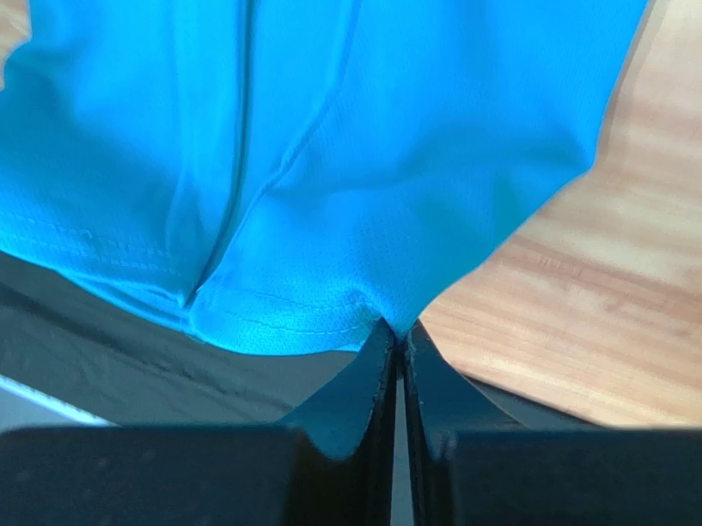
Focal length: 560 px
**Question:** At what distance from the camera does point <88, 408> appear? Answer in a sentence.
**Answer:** Measured from the camera, point <88, 408> is 33.8 cm away.

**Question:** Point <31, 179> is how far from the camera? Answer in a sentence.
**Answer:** In this image, the depth of point <31, 179> is roughly 20.9 cm.

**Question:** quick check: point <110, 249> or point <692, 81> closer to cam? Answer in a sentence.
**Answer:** For point <110, 249> versus point <692, 81>, closer to the camera is point <692, 81>.

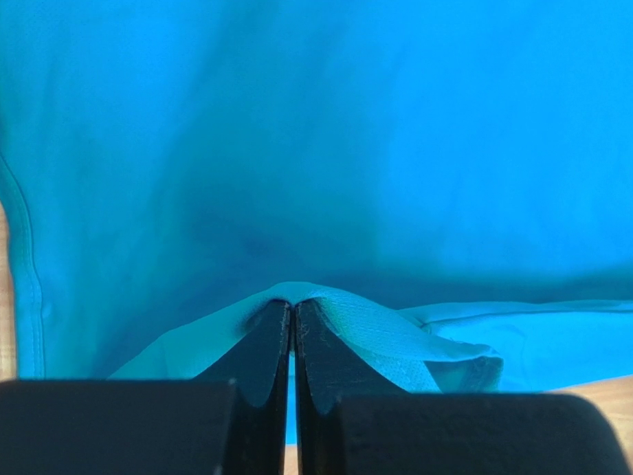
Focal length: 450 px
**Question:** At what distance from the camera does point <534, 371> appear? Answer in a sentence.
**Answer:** Measured from the camera, point <534, 371> is 34.1 cm away.

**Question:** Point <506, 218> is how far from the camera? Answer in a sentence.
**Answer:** In this image, the depth of point <506, 218> is roughly 30.7 cm.

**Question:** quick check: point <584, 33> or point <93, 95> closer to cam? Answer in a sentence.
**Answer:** For point <584, 33> versus point <93, 95>, closer to the camera is point <93, 95>.

